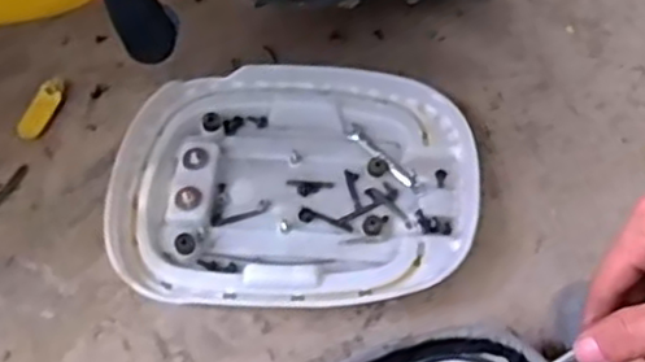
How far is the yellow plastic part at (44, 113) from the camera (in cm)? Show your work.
Edges: (61, 78), (23, 139)
Real size: about 7.9 cm
Size in the image = sqrt((61 - 23)^2 + (139 - 78)^2) = 72 px
Focal length: about 820 px
Depth = focal length * real size / size in the image = 820 * 7.9 / 72 = 90.0 cm
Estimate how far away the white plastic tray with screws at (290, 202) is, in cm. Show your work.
Edges: (107, 186), (481, 186)
Real size: about 38.3 cm
Size in the image = 481 - 107 = 374 px
Depth = focal length * real size / size in the image = 820 * 38.3 / 374 = 84.0 cm
